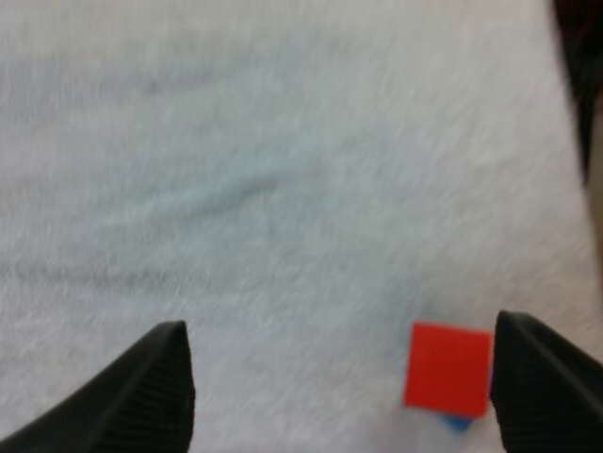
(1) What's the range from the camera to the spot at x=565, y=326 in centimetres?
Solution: Its depth is about 36.0 centimetres.
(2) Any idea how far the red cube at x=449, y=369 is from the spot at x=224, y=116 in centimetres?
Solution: Looks like 25.0 centimetres.
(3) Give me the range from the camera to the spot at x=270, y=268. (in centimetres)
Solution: I'd estimate 39.2 centimetres.
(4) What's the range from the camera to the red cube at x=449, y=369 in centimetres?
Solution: It's about 28.6 centimetres away.
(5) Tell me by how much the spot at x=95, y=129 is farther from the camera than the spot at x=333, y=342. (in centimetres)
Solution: Approximately 6.4 centimetres.
